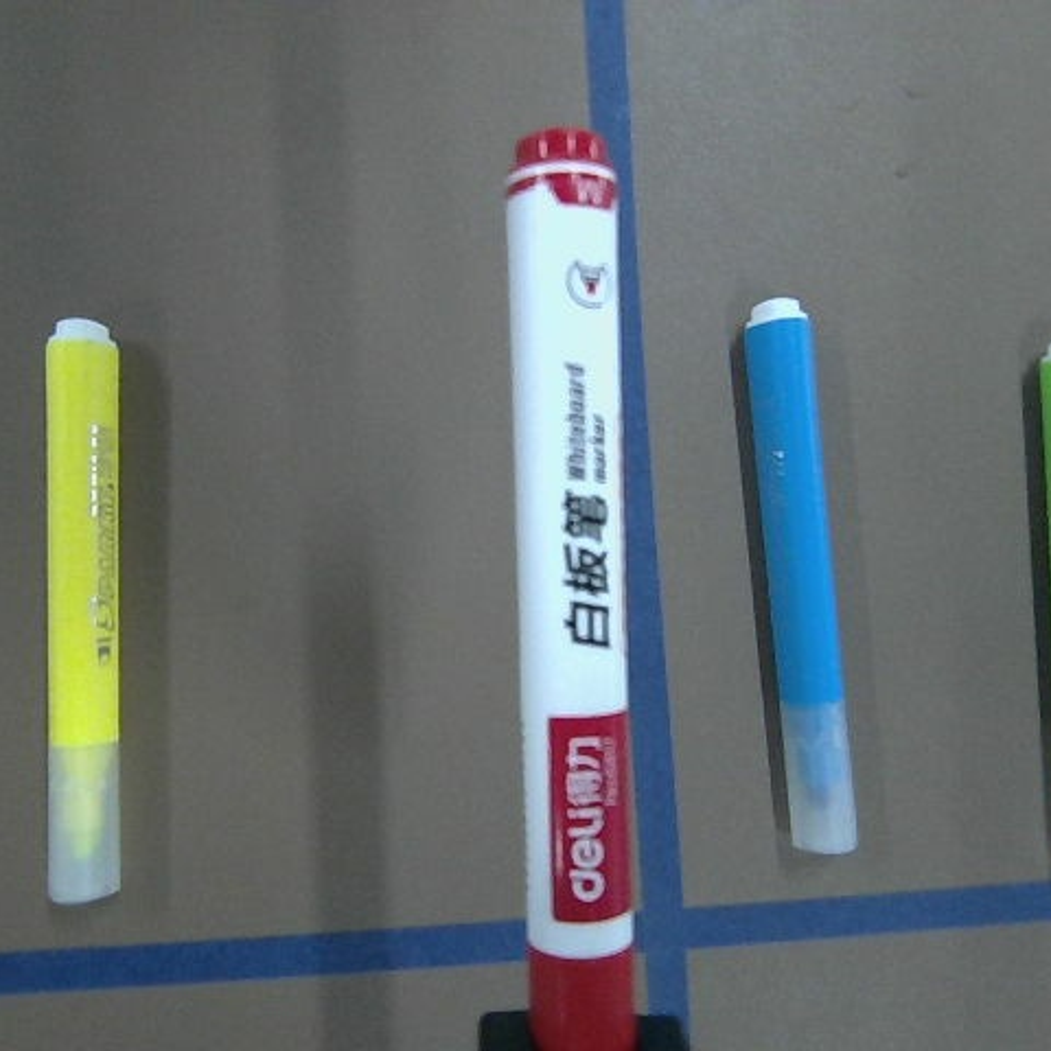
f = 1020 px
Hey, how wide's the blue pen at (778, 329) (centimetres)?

Approximately 1.6 cm.

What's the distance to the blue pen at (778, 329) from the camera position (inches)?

I'd say 10.1 in.

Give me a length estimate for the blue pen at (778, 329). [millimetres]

I'd put the blue pen at (778, 329) at 144 mm.

